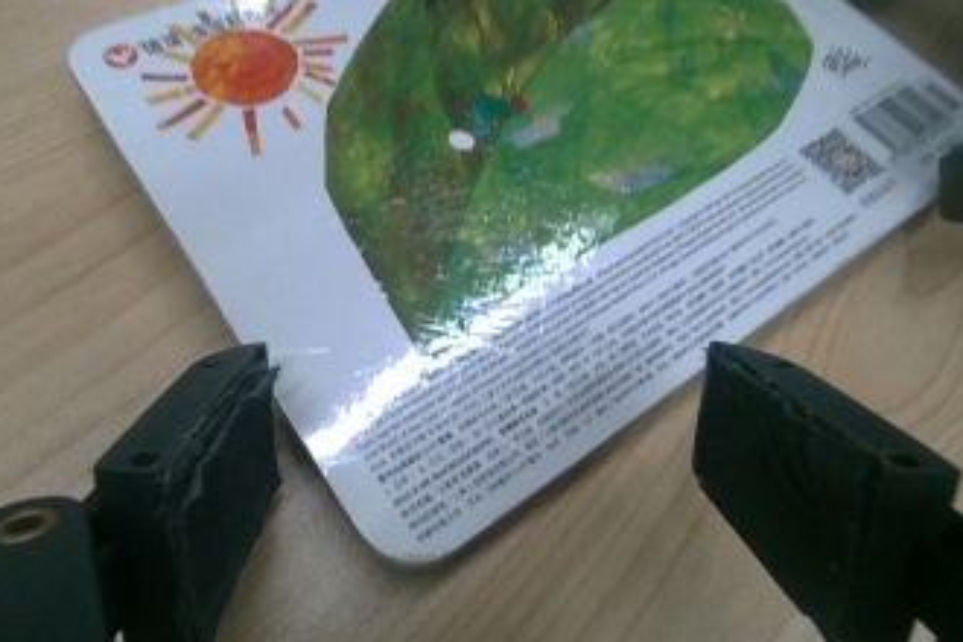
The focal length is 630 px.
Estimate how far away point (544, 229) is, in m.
0.111
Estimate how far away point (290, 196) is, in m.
0.122
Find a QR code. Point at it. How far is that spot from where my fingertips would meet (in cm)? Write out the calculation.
Where the fingertips would meet: pixel (475, 383), depth ≈ 11.2 cm
QR code: pixel (833, 150), depth ≈ 14.4 cm
Forward = object depth - fingertip depth = 14.4 - 11.2 = 3.2 cm
Right of the fingertips ≈ 8.5 cm
Down from the fingertips ≈ -5.2 cm
Distance = sqrt(forward^2 + right^2 + down^2) = sqrt(3.2^2 + 8.5^2 + (-5.2)^2) = 10.5 cm
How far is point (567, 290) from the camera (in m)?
0.105
